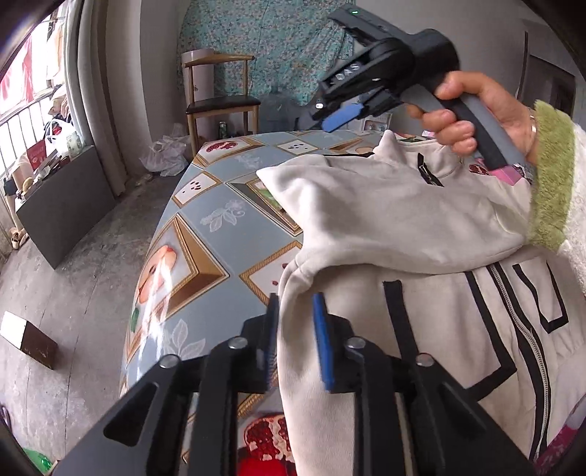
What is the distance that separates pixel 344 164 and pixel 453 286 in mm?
226

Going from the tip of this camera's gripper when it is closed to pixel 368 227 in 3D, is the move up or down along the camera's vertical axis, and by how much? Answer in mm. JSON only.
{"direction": "up", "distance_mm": 52}

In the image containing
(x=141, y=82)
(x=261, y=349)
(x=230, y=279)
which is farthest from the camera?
(x=141, y=82)

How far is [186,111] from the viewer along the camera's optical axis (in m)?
0.866

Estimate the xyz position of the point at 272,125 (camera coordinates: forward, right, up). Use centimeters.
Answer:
(143.8, -14.8, 86.4)

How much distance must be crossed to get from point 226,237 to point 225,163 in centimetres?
16.4

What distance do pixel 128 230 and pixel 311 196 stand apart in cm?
97.2

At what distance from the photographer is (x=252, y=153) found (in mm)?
341

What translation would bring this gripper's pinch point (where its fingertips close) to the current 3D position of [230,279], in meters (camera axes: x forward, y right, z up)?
(0.039, -0.048, 0.008)

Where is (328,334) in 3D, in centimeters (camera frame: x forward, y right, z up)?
(8.2, 1.4, -3.5)

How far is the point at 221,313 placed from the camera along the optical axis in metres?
0.149

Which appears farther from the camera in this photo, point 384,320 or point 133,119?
point 133,119

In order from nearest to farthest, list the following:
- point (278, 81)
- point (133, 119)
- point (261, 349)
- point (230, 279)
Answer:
point (261, 349)
point (230, 279)
point (133, 119)
point (278, 81)

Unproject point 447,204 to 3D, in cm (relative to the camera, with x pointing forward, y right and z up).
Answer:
(25.8, 21.8, 5.8)

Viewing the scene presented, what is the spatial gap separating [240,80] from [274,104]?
1.084 feet

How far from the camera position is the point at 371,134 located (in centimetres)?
46.0

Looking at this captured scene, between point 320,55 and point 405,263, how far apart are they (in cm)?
174.2

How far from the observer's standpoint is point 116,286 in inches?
24.58

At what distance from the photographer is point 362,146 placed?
395 mm

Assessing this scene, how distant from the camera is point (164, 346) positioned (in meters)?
0.128

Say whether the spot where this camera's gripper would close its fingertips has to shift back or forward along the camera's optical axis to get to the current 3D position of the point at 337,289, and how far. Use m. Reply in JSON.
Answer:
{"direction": "forward", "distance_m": 0.028}

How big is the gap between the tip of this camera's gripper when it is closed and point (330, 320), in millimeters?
42

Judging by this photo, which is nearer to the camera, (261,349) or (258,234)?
(261,349)

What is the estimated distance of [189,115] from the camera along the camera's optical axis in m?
0.868

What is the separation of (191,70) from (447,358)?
148.5cm

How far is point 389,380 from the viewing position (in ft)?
0.178

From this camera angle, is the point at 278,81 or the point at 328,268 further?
the point at 278,81
